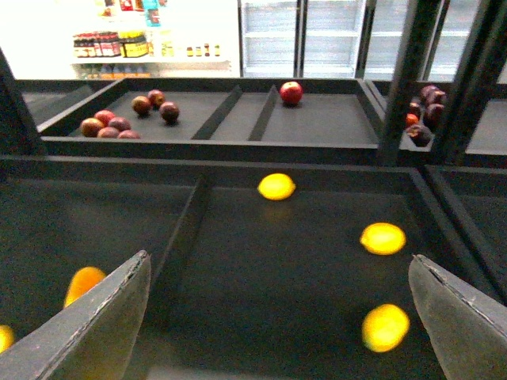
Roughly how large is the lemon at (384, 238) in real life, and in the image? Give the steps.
Real size ~ 9.0 cm
Opposite edges: (360, 238), (405, 238)
Size in pixels = 405 - 360 = 45 px
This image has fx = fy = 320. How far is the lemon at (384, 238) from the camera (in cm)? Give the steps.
Distance from the camera = focal length * real size / size in pixels = 320 * 9.0 / 45 = 64.0 cm
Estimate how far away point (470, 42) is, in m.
0.697
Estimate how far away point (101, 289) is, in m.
0.079
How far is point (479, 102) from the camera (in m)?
0.745
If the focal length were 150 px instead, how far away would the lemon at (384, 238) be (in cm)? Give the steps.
Distance from the camera = focal length * real size / size in pixels = 150 * 9.0 / 45 = 30.0 cm
